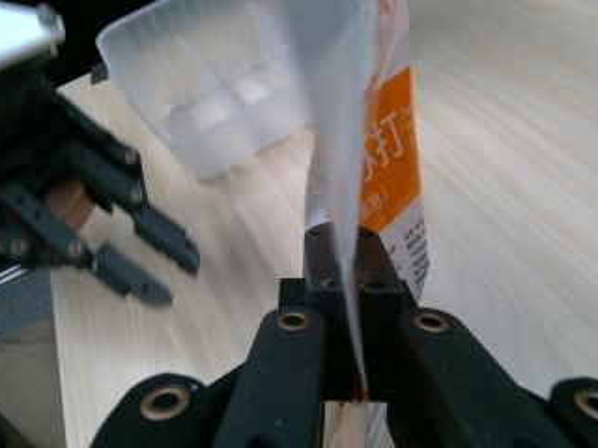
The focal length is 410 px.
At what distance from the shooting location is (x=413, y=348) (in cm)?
6.4

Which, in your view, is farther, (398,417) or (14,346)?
(14,346)

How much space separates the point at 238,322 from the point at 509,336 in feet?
0.506

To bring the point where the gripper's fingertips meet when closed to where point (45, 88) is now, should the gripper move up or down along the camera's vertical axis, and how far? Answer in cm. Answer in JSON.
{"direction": "up", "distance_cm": 7.2}

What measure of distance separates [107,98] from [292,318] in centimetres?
47.4

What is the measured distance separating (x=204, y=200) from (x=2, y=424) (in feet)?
0.807

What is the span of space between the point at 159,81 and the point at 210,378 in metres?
0.286

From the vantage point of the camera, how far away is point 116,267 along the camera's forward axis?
17.9 cm

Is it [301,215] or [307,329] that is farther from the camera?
[301,215]

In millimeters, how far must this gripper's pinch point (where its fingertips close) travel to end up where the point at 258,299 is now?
158

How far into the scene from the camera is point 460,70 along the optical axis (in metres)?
0.354

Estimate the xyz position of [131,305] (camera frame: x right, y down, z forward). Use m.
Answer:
(-0.116, 0.056, 0.280)

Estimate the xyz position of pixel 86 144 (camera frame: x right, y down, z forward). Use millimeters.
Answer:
(-111, -42, 211)

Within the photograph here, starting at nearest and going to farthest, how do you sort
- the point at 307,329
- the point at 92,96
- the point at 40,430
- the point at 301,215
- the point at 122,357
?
the point at 307,329
the point at 122,357
the point at 301,215
the point at 40,430
the point at 92,96

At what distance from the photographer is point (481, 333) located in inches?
8.58

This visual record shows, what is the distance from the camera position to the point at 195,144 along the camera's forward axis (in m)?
0.302

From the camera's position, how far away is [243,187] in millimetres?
326

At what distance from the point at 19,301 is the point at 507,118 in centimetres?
132.6

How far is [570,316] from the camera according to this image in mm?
213

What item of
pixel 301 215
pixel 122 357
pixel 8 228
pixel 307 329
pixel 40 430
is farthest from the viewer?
pixel 40 430

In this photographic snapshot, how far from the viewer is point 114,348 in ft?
0.863

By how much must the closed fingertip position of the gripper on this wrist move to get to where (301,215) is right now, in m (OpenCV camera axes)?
(-0.006, -0.013, 0.183)

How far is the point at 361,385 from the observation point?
0.253 ft

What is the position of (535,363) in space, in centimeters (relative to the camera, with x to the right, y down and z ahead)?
(11.9, 7.0, 20.3)

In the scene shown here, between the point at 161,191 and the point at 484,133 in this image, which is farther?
the point at 161,191

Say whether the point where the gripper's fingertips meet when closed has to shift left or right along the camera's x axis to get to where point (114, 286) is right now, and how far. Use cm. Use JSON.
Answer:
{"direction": "left", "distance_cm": 9.3}

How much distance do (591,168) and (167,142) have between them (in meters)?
0.292
